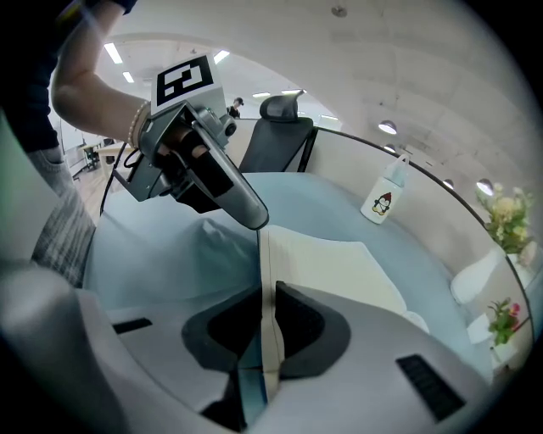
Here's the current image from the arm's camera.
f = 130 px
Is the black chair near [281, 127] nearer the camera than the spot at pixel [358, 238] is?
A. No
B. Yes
A
